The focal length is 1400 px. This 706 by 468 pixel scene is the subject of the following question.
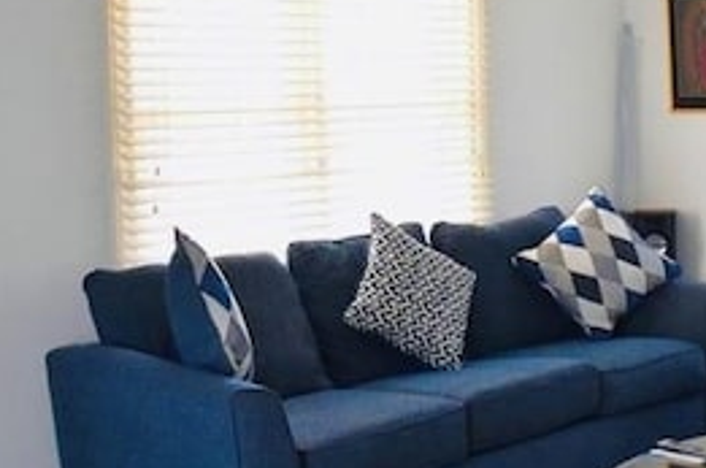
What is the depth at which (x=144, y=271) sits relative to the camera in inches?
166

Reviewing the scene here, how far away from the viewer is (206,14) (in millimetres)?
4594

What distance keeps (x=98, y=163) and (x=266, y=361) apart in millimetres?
821

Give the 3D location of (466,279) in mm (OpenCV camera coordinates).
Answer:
(379, 153, 4634)

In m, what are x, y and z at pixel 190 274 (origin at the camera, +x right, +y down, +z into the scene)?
(-0.44, 0.11, 3.92)

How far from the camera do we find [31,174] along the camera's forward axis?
4.25 metres

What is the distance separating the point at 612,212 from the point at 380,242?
3.20 ft

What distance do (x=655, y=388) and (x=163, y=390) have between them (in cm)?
169

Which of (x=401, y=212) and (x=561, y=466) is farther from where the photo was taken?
(x=401, y=212)

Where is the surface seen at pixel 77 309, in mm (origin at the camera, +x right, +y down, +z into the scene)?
(-830, 228, 4365)

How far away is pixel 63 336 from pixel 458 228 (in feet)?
4.59

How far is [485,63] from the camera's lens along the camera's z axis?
212 inches

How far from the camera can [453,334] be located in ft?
14.8

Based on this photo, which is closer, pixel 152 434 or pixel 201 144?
pixel 152 434

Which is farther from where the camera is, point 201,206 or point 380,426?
point 201,206

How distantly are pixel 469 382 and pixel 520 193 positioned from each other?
159 cm

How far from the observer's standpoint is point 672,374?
4.60 metres

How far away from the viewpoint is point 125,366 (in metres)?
3.89

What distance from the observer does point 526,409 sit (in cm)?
415

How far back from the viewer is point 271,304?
427cm

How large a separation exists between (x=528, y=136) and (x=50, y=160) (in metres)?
2.09
